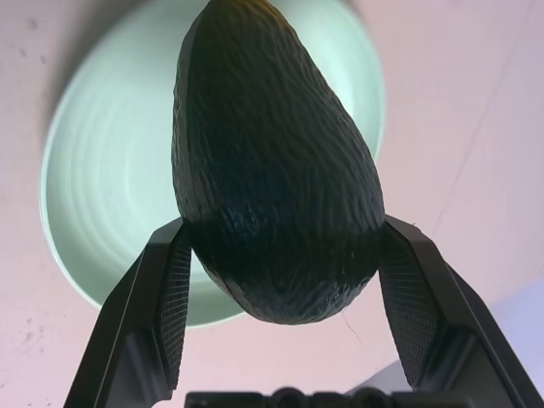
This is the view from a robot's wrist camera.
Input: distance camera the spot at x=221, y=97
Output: roughly 9.3 cm
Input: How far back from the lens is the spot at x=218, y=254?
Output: roughly 10.3 cm
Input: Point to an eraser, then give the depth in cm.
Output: There isn't an eraser in this view.
